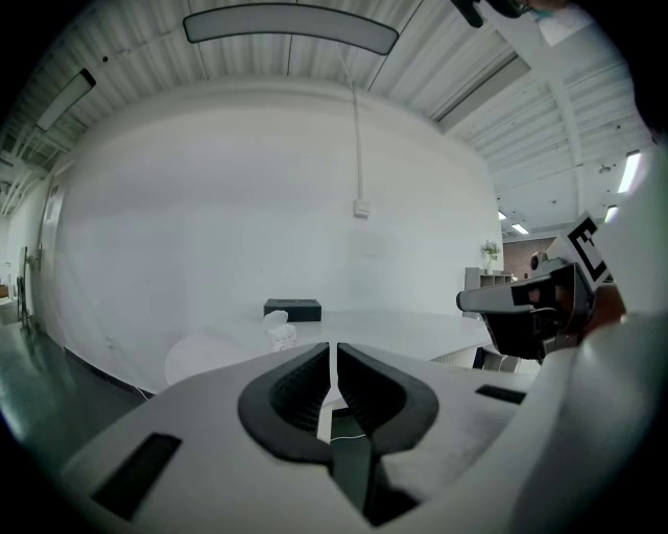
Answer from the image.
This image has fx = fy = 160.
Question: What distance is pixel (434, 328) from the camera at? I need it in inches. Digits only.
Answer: 22.9

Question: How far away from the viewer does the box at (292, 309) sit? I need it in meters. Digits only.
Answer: 0.623

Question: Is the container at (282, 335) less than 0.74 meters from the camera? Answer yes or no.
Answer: yes

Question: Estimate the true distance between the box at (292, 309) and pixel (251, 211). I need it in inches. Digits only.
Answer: 20.4

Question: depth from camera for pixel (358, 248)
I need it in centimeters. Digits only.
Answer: 85.4

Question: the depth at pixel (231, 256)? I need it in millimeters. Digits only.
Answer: 684

